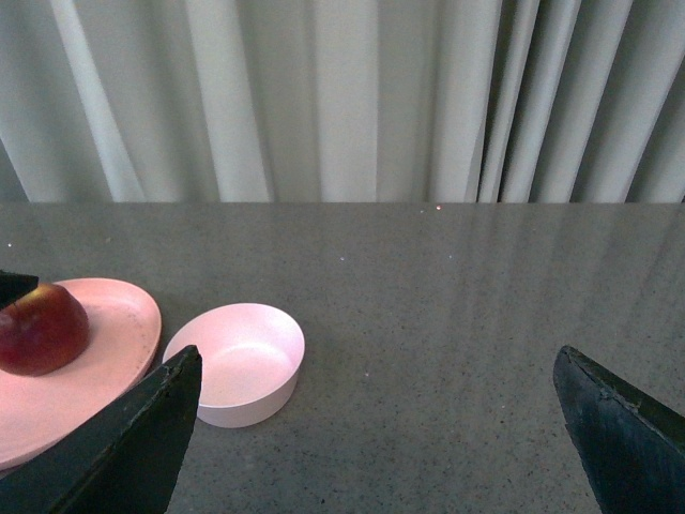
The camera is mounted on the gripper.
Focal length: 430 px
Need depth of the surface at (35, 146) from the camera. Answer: 695 mm
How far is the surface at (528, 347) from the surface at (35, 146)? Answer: 793 mm
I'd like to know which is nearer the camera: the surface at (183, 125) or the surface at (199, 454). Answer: the surface at (199, 454)
